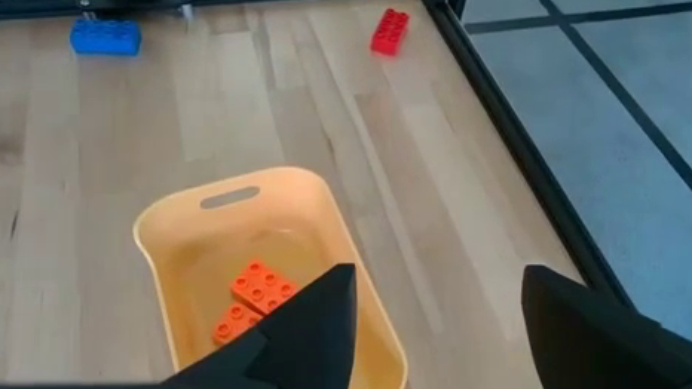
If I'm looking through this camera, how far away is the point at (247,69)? 58.1 centimeters
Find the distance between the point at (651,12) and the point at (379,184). 241.1 centimeters
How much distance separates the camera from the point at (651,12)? 221.5 centimeters
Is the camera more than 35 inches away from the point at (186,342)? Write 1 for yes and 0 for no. 0
